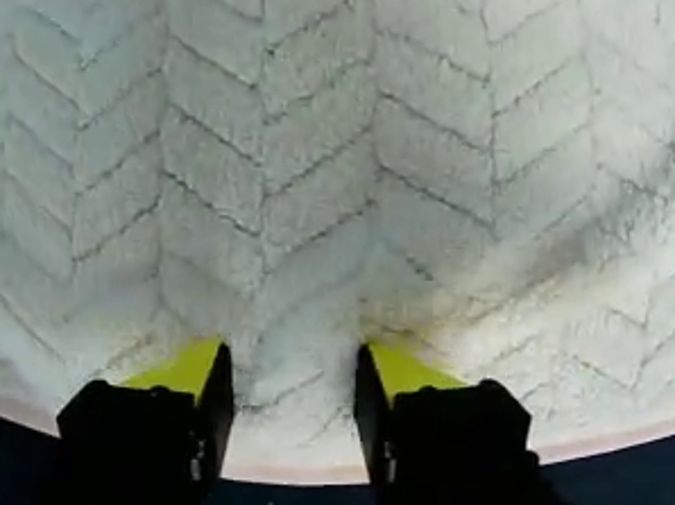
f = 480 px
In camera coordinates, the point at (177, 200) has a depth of 110 mm.
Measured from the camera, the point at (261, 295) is 111 mm away.
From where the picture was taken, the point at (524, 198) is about 104 mm away.
